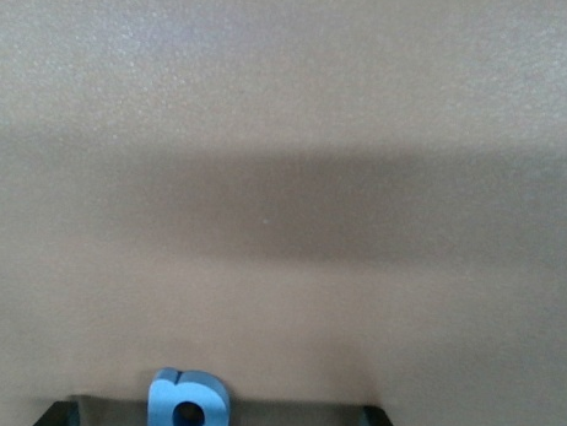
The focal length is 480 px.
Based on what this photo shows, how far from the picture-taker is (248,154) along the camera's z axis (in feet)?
0.417

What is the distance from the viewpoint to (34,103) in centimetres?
12.3

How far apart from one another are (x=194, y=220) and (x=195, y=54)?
4.3cm

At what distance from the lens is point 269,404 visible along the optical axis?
140 mm

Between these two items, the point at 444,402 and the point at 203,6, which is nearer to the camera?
the point at 203,6

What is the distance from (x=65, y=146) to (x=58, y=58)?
0.022 metres

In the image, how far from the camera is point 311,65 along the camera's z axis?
0.405ft

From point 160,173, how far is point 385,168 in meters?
0.060

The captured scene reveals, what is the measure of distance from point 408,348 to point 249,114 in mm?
80

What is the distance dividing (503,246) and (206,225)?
0.081m

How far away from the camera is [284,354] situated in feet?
0.450

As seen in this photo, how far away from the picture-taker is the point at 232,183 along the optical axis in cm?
12.8

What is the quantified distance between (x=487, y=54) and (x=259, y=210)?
69 millimetres

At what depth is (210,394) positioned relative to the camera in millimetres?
132

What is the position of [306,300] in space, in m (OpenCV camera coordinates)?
(0.006, 0.025, 0.134)

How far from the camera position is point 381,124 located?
12.7cm

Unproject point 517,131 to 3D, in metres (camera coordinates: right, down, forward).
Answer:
(0.060, -0.021, 0.128)

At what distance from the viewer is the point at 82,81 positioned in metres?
0.122

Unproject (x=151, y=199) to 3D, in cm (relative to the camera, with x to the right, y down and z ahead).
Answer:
(-3.6, -0.4, 12.8)
